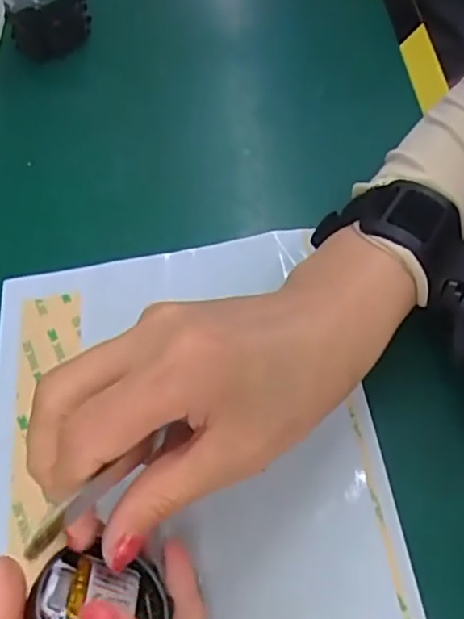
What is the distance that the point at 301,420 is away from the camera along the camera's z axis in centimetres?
22.0

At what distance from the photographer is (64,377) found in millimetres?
210

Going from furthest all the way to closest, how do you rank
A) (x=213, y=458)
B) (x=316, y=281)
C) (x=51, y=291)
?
(x=51, y=291) → (x=316, y=281) → (x=213, y=458)

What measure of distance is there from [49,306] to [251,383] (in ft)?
0.520

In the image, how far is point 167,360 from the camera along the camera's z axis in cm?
19.4

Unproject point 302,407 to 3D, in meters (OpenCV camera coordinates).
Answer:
(0.024, 0.033, 0.217)

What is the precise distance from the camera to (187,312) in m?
0.209

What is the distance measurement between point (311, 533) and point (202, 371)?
13.8 cm

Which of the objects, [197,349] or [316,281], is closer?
[197,349]

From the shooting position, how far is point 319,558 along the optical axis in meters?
0.293

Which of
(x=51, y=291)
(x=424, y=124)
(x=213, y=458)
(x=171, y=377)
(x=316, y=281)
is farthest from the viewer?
(x=51, y=291)

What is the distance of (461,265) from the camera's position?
0.856 feet

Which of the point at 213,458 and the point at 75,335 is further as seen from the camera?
the point at 75,335

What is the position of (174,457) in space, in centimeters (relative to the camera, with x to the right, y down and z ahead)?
(-1.9, 4.8, 21.2)

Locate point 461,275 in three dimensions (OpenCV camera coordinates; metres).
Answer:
(0.097, -0.014, 0.259)

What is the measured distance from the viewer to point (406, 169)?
27.3 cm

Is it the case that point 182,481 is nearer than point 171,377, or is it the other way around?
point 171,377

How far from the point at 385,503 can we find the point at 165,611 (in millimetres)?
98

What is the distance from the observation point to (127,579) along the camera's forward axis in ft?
0.719

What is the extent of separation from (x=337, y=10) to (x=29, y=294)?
32.4cm

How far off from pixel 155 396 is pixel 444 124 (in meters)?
0.191

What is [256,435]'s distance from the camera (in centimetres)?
21.4

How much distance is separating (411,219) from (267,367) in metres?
0.098
